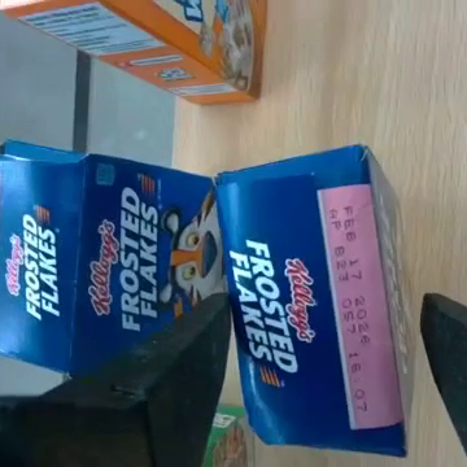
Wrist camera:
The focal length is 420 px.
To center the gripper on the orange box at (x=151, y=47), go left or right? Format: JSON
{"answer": "left"}

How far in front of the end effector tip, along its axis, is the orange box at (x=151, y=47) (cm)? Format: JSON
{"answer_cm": 8.3}

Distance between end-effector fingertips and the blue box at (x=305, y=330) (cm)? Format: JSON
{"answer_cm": 1.4}

